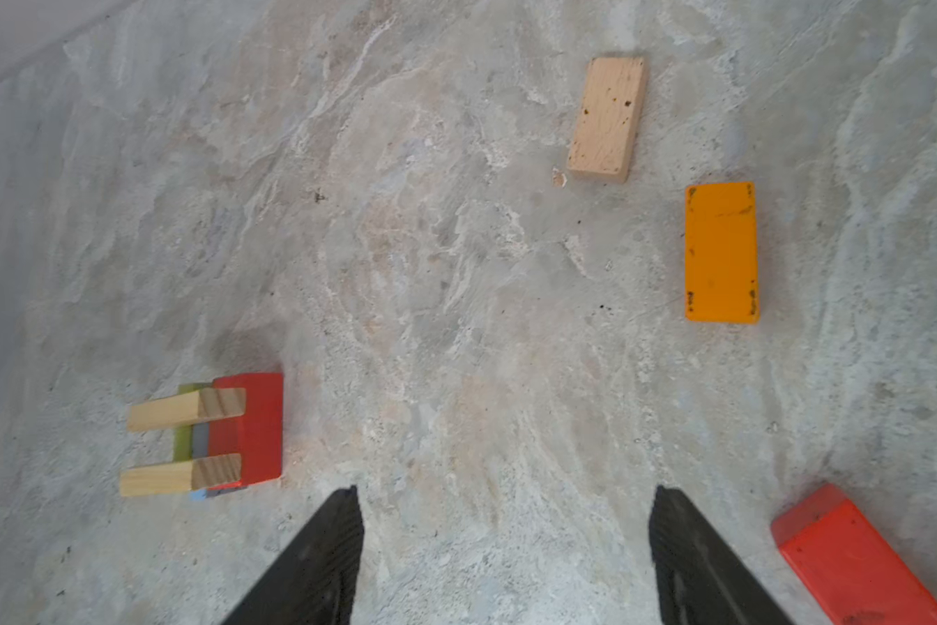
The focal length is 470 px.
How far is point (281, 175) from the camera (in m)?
0.353
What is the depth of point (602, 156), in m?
0.239
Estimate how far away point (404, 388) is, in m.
0.273
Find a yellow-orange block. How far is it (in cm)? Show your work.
Location: (721, 250)
Edge pixels: (718, 183), (722, 322)
Size in the image = √((722 − 718)² + (322 − 183)²) = 139 px
Actual size ≈ 5.8 cm
Distance from the camera = focal length × actual size ÷ size in the image = 470 × 5.8 ÷ 139 = 19.6 cm
